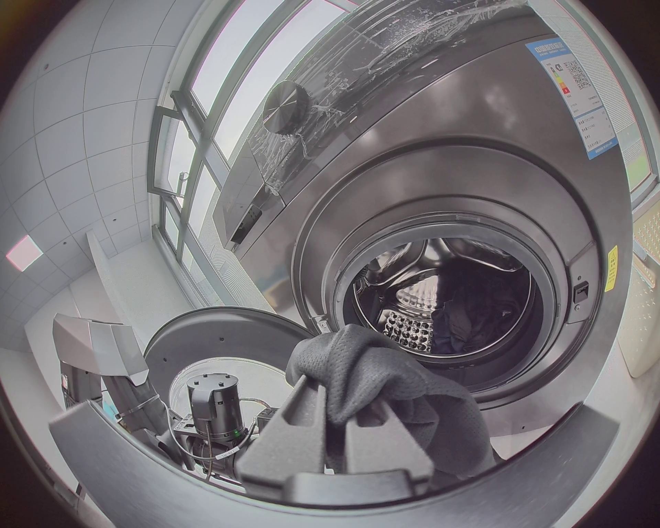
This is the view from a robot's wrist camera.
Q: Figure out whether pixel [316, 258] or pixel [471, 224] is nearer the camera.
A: pixel [471, 224]
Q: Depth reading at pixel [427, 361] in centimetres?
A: approx. 32 cm
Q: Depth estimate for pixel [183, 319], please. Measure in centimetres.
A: approx. 25 cm
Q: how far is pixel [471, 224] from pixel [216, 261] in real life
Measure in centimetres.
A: approx. 263 cm
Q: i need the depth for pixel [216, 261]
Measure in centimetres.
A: approx. 217 cm
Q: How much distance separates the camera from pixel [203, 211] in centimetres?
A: approx. 177 cm
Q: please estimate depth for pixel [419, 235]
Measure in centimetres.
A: approx. 16 cm
